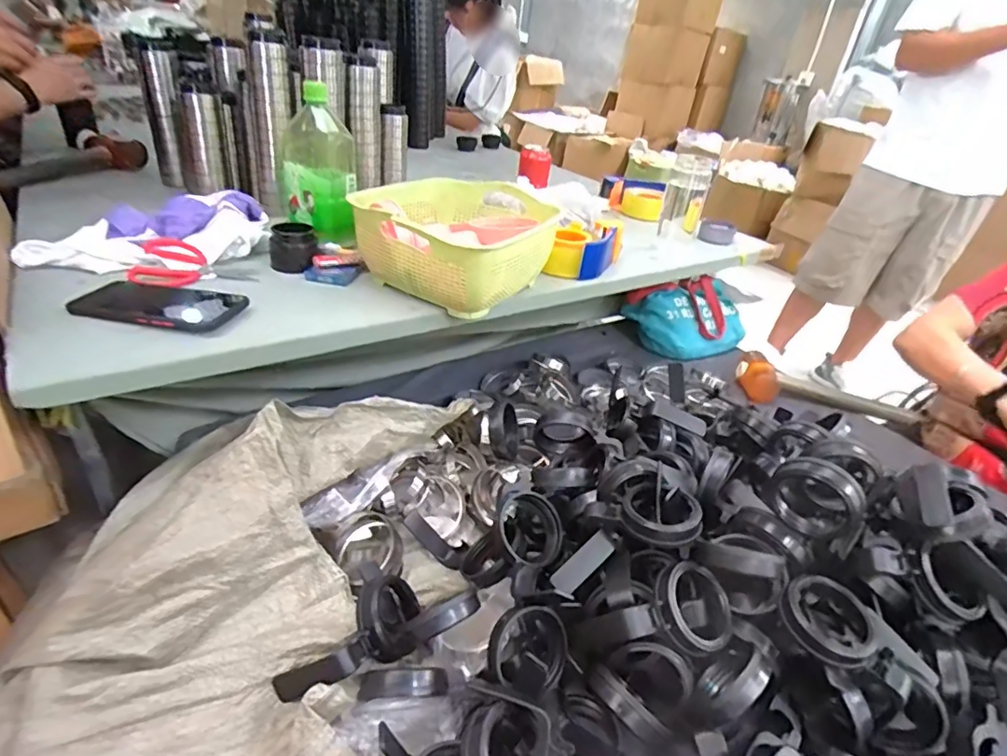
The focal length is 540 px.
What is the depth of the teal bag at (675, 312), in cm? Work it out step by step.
Edge pixels: (636, 331), (737, 309)
Physical size ≈ 19.6 cm
Size in pixels = √((737 - 636)² + (331 - 309)²) = 103 px
Distance from the camera = focal length × physical size / size in pixels = 540 × 19.6 / 103 = 102.8 cm
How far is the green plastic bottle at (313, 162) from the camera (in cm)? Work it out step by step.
Edge pixels: (321, 81), (321, 241)
Physical size ≈ 22.5 cm
Size in pixels = 241 - 81 = 160 px
Distance from the camera = focal length × physical size / size in pixels = 540 × 22.5 / 160 = 75.9 cm
